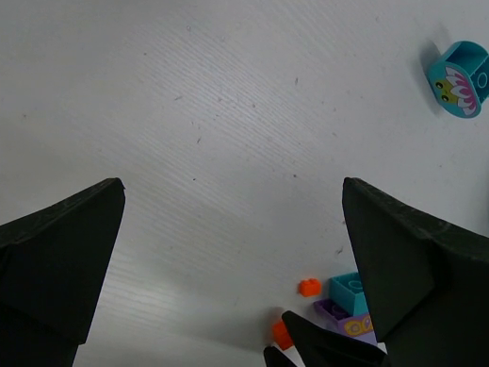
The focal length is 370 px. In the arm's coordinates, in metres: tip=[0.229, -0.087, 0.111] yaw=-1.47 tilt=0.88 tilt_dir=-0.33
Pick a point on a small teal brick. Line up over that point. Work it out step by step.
Small teal brick: pixel (348, 295)
Spot straight below the gripper: (165, 155)
Gap right in the picture ~ 0.141 m
Gap up in the picture ~ -0.124 m
Picture right, in the arm's axes = (cos(yaw), sin(yaw)) = (cos(-1.47), sin(-1.47)) = (0.101, -0.995)
Picture up, in the arm's axes = (-sin(yaw), cos(yaw)) = (0.995, 0.101)
Move = gap right * picture right + gap up * picture up = 0.141 * (0.101, -0.995) + (-0.124) * (0.995, 0.101) = (-0.109, -0.153) m
Target = tip + move = (0.229, -0.087) + (-0.109, -0.153) = (0.120, -0.240) m
Distance to move = sqrt((-0.109)**2 + (-0.153)**2) = 0.188 m
Lined up before moving (within 0.02 m)? 0.188 >= 0.02, so no
